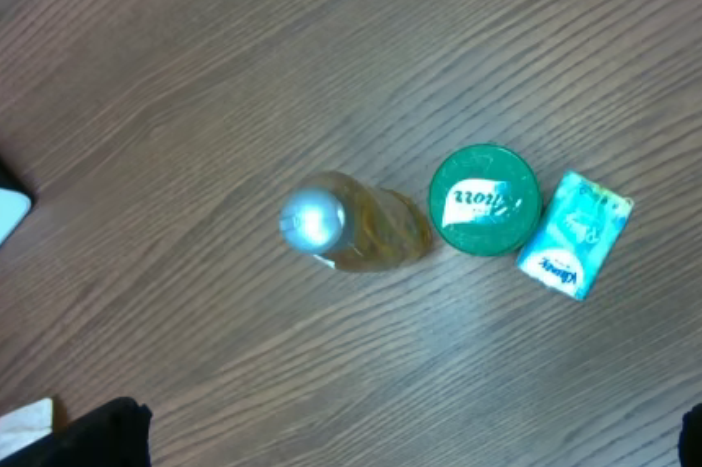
How broad is the green-lidded jar in mm?
About 63 mm.
Depth estimate for the green-lidded jar, please. In mm, please.
About 297 mm.
Hey, which is nearer the camera, the bottle at x=351, y=222 or the small teal pack?
The bottle.
If you stretched a string from the bottle at x=351, y=222 straight to the small teal pack at x=565, y=252, how long would it be in mm?
About 165 mm.
